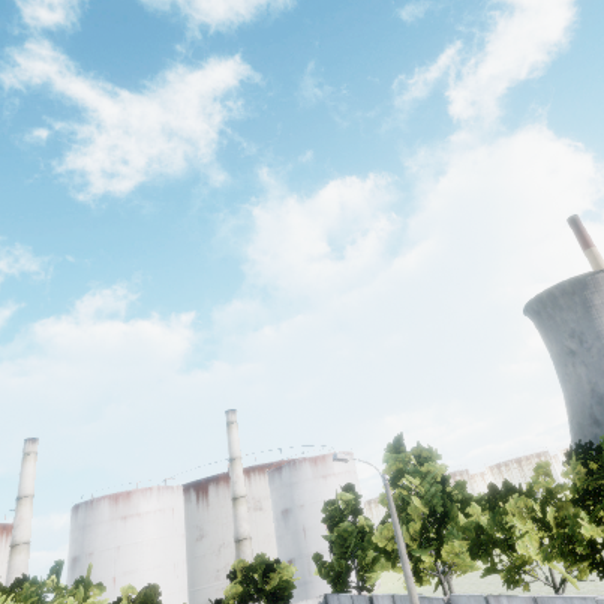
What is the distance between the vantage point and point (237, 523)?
65.3m

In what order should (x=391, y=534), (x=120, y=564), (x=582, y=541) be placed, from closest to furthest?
(x=582, y=541)
(x=391, y=534)
(x=120, y=564)

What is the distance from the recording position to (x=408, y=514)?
28.0 metres

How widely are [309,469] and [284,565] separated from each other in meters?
30.8

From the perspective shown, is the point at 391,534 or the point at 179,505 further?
the point at 179,505

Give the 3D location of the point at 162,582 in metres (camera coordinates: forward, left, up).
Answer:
(61.05, 15.06, -31.46)

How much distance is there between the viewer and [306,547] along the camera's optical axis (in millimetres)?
66487

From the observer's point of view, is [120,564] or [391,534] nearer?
[391,534]

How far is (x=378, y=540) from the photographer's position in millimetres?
26498

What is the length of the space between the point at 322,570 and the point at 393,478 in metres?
13.8

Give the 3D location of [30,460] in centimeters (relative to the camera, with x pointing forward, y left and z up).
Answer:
(6404, 3153, -1834)

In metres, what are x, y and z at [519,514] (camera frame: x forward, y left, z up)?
(20.72, -9.52, -9.00)

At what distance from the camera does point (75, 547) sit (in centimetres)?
6244

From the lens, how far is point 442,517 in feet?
86.6

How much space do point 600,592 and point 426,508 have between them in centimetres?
1626

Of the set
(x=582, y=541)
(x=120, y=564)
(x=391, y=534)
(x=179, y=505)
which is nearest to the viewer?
(x=582, y=541)

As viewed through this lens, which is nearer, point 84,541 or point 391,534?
point 391,534

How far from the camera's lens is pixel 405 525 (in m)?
26.3

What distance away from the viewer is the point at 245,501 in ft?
219

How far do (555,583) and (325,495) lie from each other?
1958 inches

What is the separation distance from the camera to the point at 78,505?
2527 inches

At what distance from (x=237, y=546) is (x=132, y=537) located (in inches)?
485

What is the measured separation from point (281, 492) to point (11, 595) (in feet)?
128
